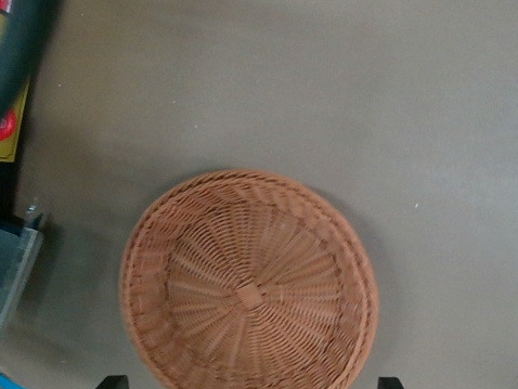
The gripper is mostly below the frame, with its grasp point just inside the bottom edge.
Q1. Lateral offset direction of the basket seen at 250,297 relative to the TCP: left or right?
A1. Left

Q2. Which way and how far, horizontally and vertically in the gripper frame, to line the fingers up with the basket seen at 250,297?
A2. 3.0 cm to the left / 6.1 cm down

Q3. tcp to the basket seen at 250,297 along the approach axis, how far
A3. 32.9 cm

